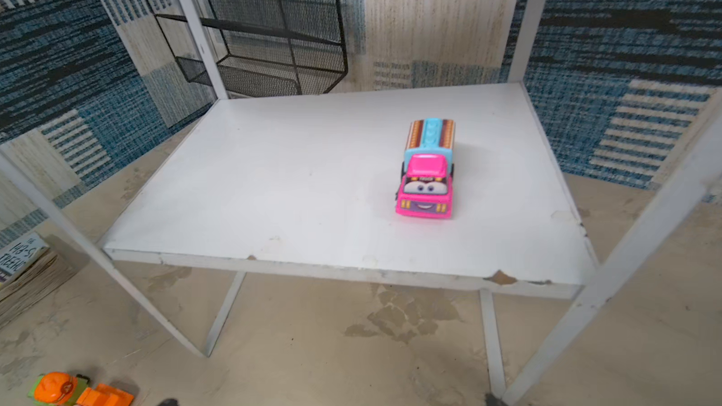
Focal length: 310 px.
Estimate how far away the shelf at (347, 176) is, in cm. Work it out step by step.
Physical span ≈ 29.1 cm
Opposite edges: (163, 163), (571, 193)
Span in the image = √((571 − 163)² + (193 − 163)²) = 409 px
Depth = focal length × physical span ÷ span in the image = 310 × 29.1 ÷ 409 = 22.1 cm
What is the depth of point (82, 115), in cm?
58.5
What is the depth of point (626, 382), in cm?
25.3
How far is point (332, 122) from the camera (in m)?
0.262
